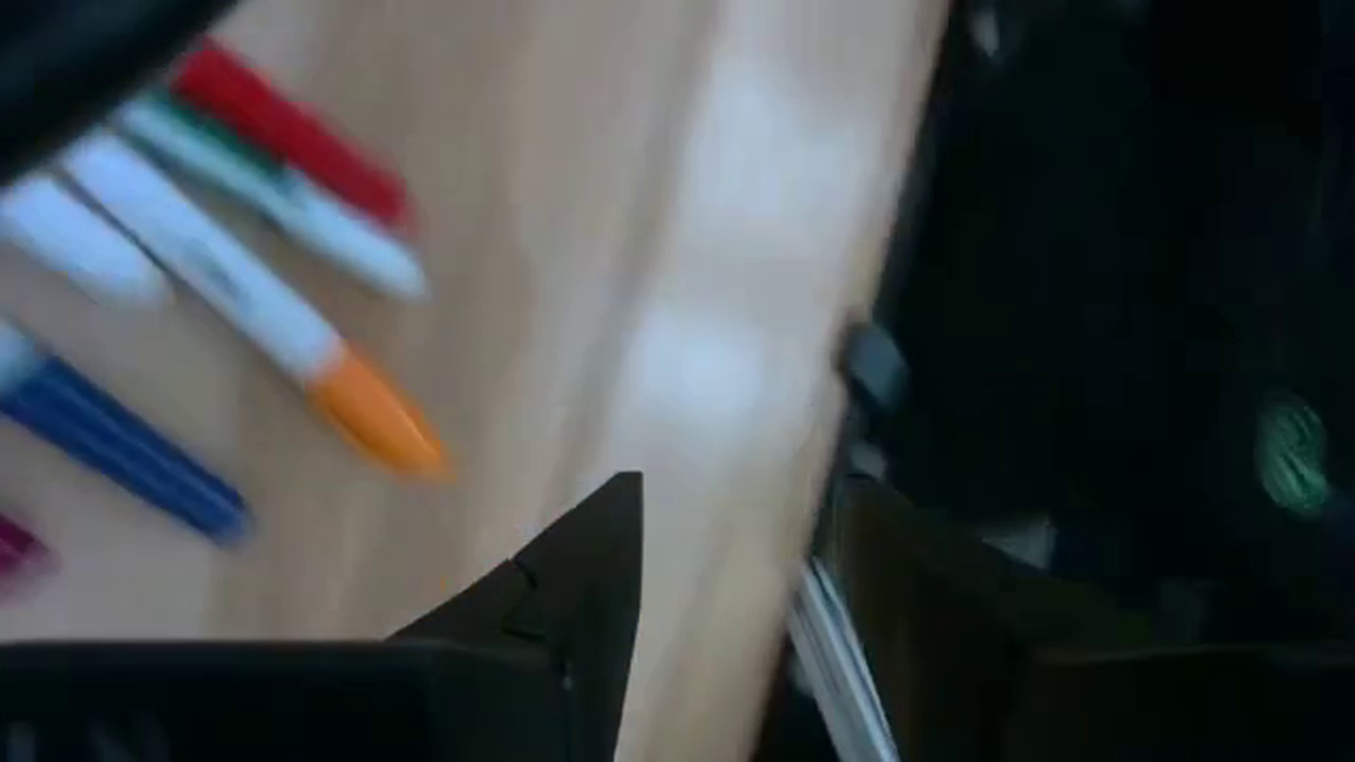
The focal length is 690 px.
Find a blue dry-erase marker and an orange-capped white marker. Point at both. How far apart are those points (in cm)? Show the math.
Blue dry-erase marker: pixel (53, 401), depth ≈ 11.1 cm
Orange-capped white marker: pixel (200, 252), depth ≈ 12.0 cm
Offset across the image ≈ 3.2 cm
Depth offset = 12.0 - 11.1 = 0.9 cm
Total distance = √(offset across the image² + depth offset²) = √(3.2² + 0.9²) = 3.3 cm
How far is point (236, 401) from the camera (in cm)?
13.6
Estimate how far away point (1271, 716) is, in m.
0.038
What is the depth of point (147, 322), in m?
0.124
